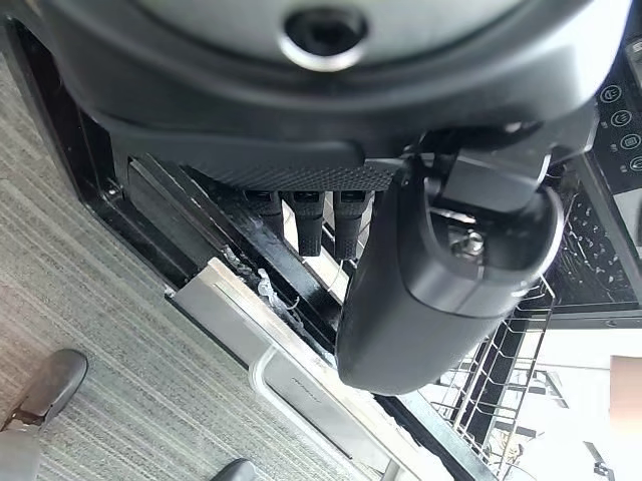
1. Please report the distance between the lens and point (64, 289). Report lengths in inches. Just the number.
22
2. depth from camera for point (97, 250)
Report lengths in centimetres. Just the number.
58
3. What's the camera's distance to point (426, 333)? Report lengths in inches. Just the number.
3
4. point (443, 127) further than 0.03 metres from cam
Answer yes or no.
Yes
